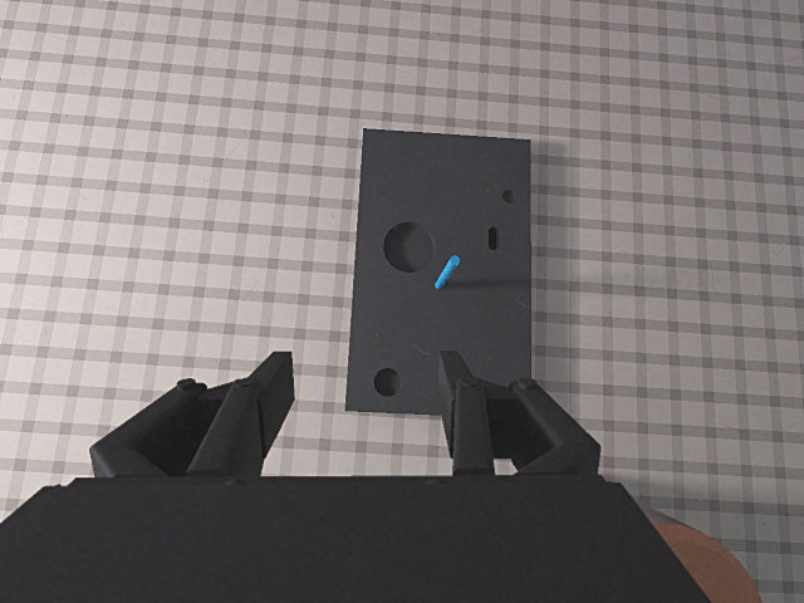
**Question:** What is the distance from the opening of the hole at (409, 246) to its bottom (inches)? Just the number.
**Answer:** 0.3

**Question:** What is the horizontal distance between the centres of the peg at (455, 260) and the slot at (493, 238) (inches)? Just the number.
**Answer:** 1.9

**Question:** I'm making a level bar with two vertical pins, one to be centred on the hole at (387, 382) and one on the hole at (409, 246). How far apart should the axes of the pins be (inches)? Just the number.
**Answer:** 3.4

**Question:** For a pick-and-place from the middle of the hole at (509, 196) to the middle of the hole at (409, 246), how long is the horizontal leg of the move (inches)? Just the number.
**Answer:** 2.9

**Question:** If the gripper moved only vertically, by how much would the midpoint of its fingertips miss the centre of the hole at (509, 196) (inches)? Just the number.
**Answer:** 5.7

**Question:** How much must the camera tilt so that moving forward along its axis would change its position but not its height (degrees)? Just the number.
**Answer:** 80

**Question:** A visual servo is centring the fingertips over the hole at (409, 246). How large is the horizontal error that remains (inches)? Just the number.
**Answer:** 3.3

